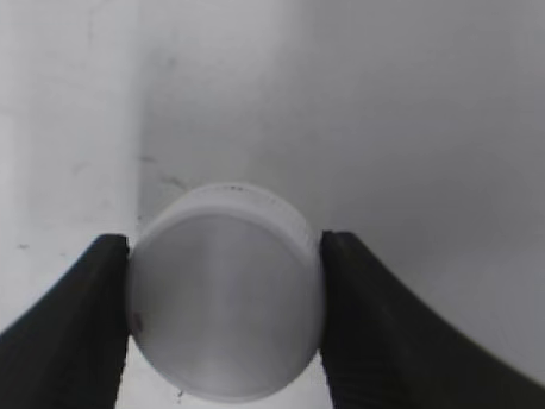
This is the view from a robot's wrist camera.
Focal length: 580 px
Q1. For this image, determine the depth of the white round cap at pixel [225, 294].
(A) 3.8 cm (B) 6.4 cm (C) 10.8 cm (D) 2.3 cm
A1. C

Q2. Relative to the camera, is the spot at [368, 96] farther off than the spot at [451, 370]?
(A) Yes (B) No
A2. A

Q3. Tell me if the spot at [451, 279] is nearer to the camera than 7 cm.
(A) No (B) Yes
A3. A

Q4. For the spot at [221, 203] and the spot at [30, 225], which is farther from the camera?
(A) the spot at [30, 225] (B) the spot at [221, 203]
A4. A

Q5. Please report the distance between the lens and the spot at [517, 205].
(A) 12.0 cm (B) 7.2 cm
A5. A

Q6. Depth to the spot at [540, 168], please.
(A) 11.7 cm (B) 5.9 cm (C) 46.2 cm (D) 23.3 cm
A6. A

